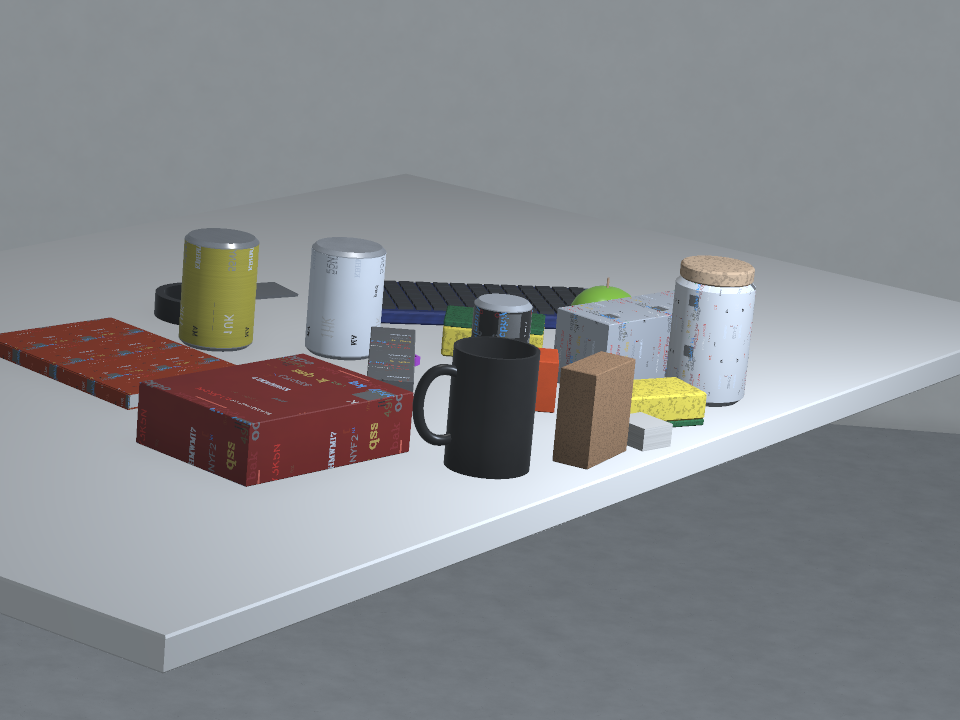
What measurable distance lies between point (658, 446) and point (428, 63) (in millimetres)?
3330

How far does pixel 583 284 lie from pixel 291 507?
92.6 centimetres

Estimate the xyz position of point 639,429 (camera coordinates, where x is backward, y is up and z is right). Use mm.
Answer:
(-2732, -64, 147)

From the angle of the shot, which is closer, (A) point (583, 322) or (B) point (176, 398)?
(B) point (176, 398)

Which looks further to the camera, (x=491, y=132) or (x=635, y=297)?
(x=491, y=132)

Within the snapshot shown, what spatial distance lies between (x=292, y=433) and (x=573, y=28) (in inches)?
138.64

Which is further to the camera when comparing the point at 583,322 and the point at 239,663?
the point at 239,663

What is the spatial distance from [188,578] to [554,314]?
926 mm

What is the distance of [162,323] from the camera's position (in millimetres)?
3026

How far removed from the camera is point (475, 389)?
2.594 meters

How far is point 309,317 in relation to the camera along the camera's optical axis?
295.6 cm

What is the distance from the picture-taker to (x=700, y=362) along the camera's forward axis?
2.882m

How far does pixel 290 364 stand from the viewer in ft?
8.881

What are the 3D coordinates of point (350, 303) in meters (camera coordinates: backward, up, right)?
(-2.930, 0.056, -0.128)

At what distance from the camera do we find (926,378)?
3148 mm

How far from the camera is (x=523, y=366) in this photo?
2.592 metres

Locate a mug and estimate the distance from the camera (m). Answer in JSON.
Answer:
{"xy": [485, 407], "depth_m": 2.594}

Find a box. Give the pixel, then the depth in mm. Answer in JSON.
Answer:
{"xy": [273, 418], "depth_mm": 2537}

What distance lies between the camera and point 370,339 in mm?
2874
